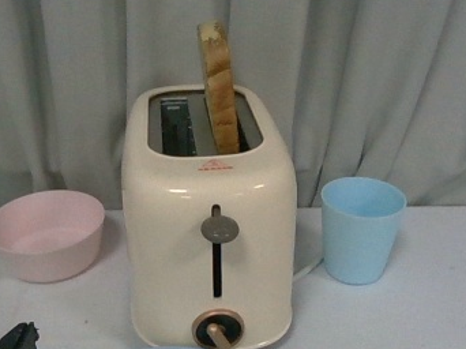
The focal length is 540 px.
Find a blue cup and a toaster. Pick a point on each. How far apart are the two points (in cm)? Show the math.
Blue cup: pixel (360, 258), depth: about 49.4 cm
Toaster: pixel (209, 214), depth: about 36.3 cm
Difference across the image: about 14.8 cm
Depth difference = 49.4 - 36.3 = 13.1 cm
Distance = sqrt(difference across the image^2 + depth difference^2) = sqrt(14.8^2 + 13.1^2) = 19.8 cm
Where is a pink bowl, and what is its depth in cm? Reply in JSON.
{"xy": [45, 235], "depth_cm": 58.4}
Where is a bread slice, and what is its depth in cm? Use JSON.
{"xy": [211, 33], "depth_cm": 40.9}
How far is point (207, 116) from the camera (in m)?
0.47
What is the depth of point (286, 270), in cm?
40.4
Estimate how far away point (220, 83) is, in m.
0.41
